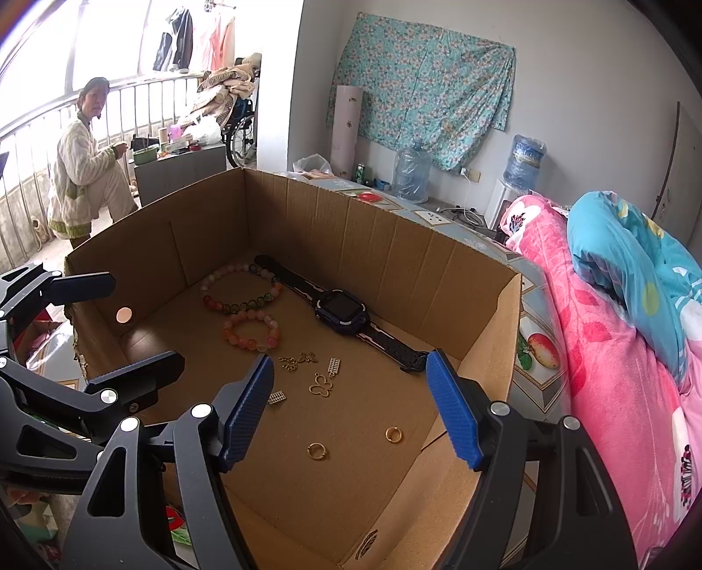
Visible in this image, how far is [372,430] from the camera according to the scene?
20.0 centimetres

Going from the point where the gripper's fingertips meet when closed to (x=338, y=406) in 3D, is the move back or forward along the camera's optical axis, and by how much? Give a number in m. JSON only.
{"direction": "forward", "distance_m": 0.085}

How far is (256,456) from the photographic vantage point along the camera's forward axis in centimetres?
17.1

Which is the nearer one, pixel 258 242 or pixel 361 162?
pixel 258 242

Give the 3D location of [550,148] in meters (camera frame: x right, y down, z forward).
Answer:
(1.528, -1.073, 1.407)

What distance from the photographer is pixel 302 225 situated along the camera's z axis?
11.44 inches

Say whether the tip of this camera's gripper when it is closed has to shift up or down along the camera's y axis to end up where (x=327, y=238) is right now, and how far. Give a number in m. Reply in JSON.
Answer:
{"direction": "up", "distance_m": 0.092}

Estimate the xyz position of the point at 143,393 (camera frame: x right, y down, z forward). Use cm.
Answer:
(-8.9, 4.4, 8.8)

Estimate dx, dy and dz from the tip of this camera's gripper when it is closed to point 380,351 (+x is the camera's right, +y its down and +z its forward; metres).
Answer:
(0.031, 0.023, 0.134)

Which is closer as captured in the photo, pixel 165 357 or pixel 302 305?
pixel 165 357

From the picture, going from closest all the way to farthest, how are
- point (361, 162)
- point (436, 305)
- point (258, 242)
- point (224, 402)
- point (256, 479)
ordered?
1. point (224, 402)
2. point (256, 479)
3. point (436, 305)
4. point (258, 242)
5. point (361, 162)

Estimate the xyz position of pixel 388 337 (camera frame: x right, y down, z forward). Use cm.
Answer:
(4.1, 4.6, 26.8)

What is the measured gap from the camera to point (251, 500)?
143 mm

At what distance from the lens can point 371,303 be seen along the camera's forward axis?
290 millimetres

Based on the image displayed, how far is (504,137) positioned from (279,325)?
2.17 metres

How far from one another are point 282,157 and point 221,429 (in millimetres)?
2017

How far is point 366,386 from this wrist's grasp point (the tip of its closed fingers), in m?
0.12

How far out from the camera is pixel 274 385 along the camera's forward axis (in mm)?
221

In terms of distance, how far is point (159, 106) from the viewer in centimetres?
164.8

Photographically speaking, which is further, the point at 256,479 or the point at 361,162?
the point at 361,162

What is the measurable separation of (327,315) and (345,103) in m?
2.02

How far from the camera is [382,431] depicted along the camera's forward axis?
20.0 cm

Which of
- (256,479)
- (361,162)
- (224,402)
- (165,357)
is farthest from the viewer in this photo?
(361,162)

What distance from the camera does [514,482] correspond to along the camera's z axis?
0.04 m

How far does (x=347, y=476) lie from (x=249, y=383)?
0.440 ft

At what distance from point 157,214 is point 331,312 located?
210 millimetres

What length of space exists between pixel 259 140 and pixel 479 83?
1.72 metres
